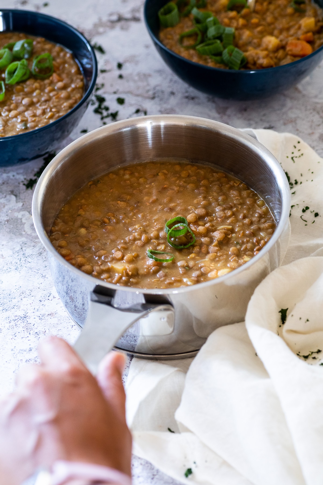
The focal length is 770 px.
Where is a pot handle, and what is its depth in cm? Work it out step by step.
Pixel: (110, 323)
Edges: (75, 350), (160, 295)
Span in pixels = sqrt((160 - 75)^2 + (350 - 295)^2) = 101 px
Physical span ≈ 6.0 cm
Distance from the camera = focal length * physical span / span in pixels = 770 * 6.0 / 101 = 45.7 cm
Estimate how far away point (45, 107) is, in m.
0.664
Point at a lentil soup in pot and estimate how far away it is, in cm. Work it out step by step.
Pixel: (162, 224)
Edges: (52, 230), (272, 218)
Span in pixels = sqrt((272 - 52)^2 + (230 - 218)^2) = 220 px
Physical span ≈ 16.3 cm
Distance from the camera = focal length * physical span / span in pixels = 770 * 16.3 / 220 = 57.0 cm
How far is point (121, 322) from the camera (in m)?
0.455
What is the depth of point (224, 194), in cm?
59.5
